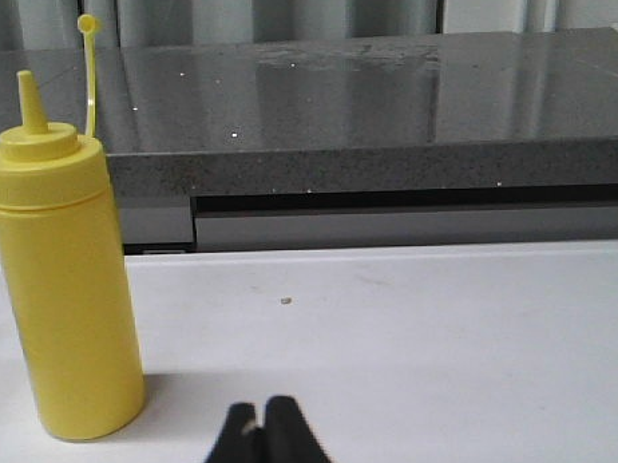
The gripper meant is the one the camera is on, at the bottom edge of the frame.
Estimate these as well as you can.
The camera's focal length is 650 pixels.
Q: how far to the yellow bottle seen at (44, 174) from gripper tips in each direction
Report lengths in centimetres. A rough figure will do. Use signs: + is right and up and forward.
A: (-10, +1, +20)
